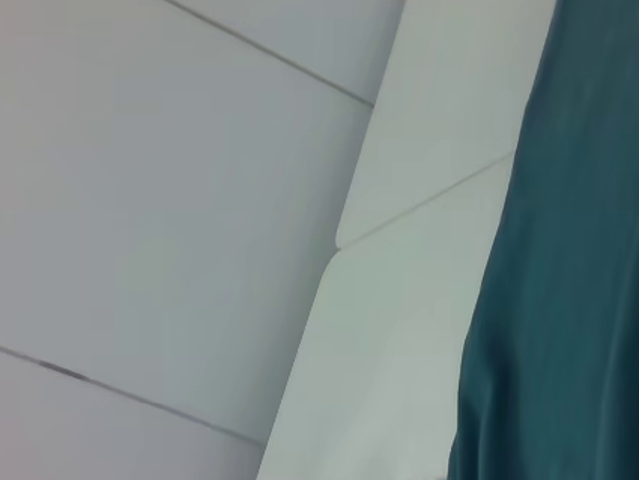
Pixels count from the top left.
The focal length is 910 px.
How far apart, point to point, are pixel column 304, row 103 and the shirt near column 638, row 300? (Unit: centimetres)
That's roughly 63.8 centimetres.
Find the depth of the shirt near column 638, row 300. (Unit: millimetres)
Its depth is about 443 millimetres.
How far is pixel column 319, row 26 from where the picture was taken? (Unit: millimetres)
That's 1041 millimetres.
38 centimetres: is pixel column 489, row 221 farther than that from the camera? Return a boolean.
True
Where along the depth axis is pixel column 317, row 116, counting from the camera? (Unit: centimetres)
Roughly 103.4 centimetres from the viewpoint.
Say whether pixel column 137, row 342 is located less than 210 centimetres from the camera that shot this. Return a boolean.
True
